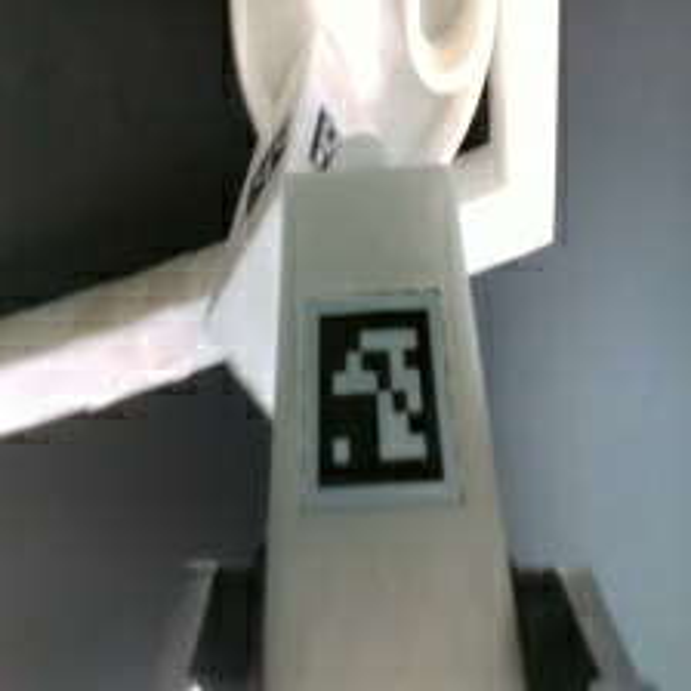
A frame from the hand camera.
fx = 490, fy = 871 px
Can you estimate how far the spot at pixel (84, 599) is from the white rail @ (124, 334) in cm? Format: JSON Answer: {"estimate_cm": 14.8}
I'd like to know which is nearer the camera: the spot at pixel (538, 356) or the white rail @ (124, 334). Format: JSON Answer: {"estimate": "white rail @ (124, 334)"}
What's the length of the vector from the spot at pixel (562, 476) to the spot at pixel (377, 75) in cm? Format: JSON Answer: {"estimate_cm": 18.2}
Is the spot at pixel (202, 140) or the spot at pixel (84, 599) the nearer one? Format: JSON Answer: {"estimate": "spot at pixel (202, 140)"}
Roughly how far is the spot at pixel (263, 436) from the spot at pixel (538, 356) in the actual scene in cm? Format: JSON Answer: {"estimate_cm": 15.6}
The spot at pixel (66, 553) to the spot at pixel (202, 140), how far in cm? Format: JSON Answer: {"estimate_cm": 18.0}
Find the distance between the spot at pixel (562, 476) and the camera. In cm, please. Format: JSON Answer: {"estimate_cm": 29.6}
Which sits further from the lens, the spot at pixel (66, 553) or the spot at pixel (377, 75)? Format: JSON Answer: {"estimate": "spot at pixel (66, 553)"}
